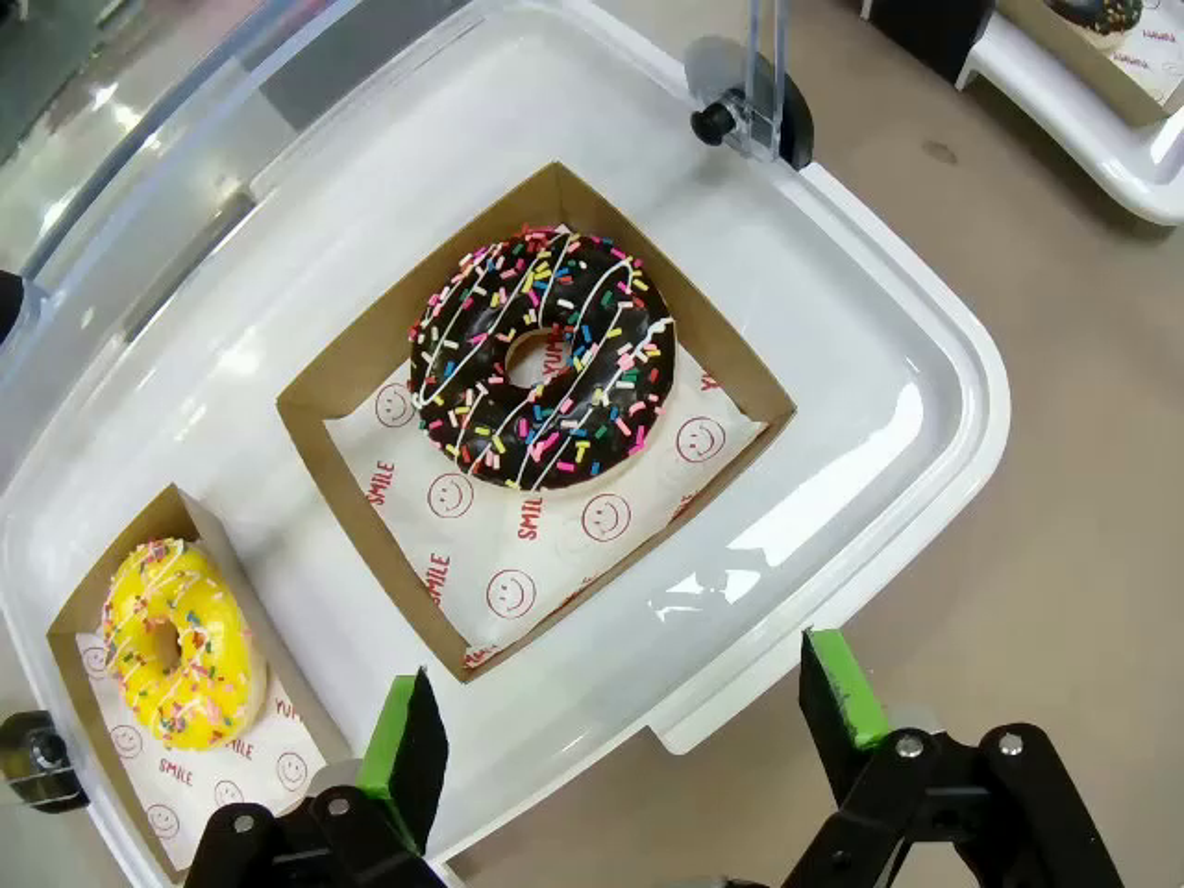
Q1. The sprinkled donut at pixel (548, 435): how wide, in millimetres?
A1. 91 mm or so.

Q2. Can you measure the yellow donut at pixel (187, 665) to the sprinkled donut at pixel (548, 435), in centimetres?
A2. Roughly 17.5 cm in a straight line.

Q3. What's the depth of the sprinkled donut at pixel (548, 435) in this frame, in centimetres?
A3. 21.1 cm or so.

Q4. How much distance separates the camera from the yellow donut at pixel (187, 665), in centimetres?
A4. Around 22.6 cm.

